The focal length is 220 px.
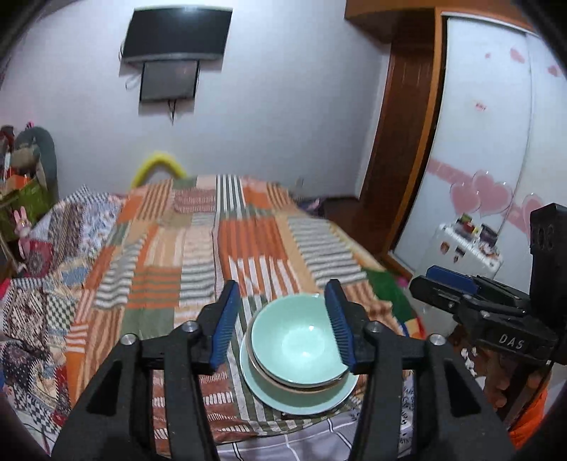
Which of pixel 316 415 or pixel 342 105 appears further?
pixel 342 105

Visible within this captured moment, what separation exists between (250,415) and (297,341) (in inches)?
5.38

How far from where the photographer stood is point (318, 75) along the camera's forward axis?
1.55 metres

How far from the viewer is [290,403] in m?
0.23

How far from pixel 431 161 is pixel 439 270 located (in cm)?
129.9

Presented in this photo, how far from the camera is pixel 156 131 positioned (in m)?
1.23

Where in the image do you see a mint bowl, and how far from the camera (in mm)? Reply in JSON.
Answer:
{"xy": [297, 336], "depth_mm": 301}

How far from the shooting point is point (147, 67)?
89.4 centimetres

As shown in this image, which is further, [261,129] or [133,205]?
[261,129]

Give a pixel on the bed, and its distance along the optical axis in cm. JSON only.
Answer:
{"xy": [220, 255], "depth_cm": 46.1}

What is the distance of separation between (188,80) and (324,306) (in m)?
1.52

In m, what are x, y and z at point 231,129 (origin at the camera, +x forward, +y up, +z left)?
(1.507, 0.763, 0.398)

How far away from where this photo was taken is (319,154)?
202.6 cm

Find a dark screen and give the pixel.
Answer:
(177,32)

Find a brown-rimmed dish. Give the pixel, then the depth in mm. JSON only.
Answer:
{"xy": [301, 390], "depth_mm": 211}

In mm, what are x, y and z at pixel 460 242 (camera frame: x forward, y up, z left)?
(679, -54, -724)

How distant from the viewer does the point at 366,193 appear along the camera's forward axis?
7.793 ft

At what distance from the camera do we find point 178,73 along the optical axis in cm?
102.9

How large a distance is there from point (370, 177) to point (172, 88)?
6.962ft

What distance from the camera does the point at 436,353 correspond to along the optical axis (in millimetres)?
59

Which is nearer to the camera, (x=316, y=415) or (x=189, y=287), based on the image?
(x=316, y=415)
